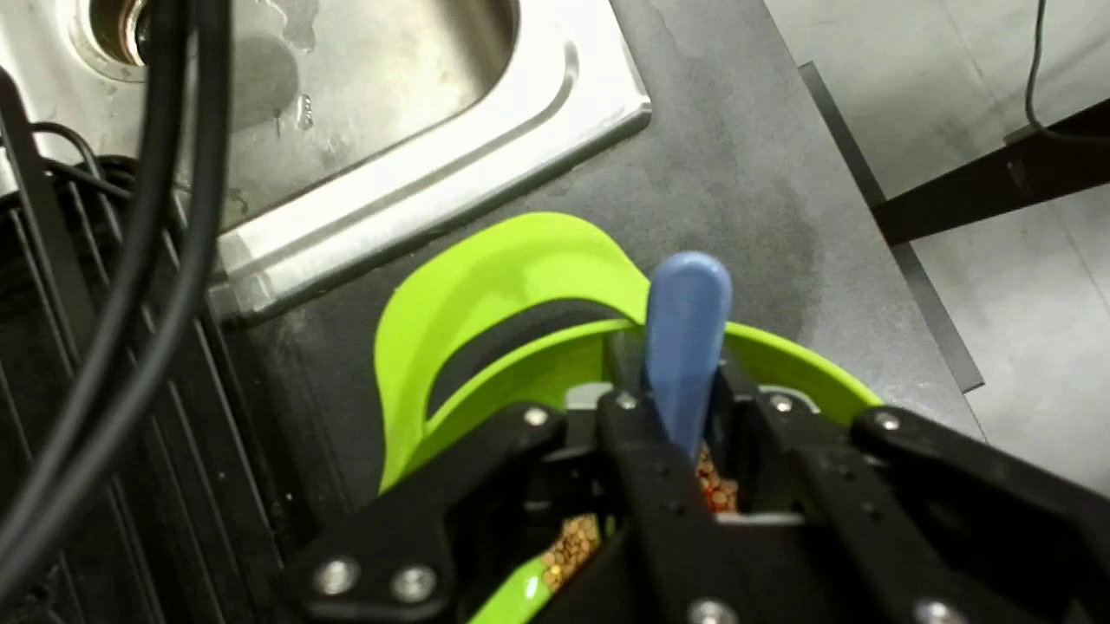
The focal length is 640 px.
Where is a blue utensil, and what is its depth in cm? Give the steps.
Pixel: (689, 298)
Edge pixels: (646, 348), (719, 360)
Size in the image = sqrt((719 - 646)**2 + (360 - 348)**2) = 74 px
Actual size ~ 1.7 cm
Depth = focal length * actual size / size in the image = 640 * 1.7 / 74 = 14.7 cm
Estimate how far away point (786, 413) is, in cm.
12.4
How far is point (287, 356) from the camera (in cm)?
29.0
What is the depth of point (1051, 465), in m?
1.111
